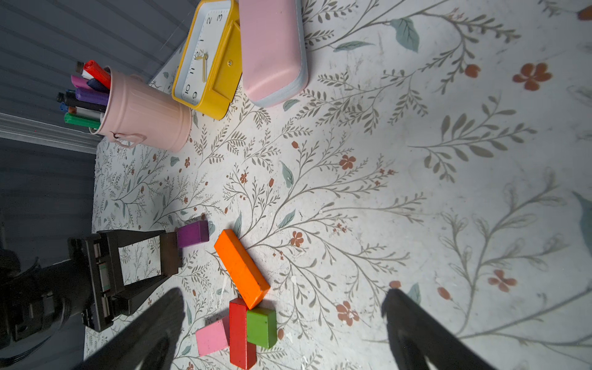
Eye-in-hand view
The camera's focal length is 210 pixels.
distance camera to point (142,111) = 12.0 in.
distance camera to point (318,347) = 7.7 in.
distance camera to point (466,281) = 5.6 in.
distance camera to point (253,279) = 9.1 in.
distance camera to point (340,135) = 8.1 in.
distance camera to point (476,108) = 5.9 in.
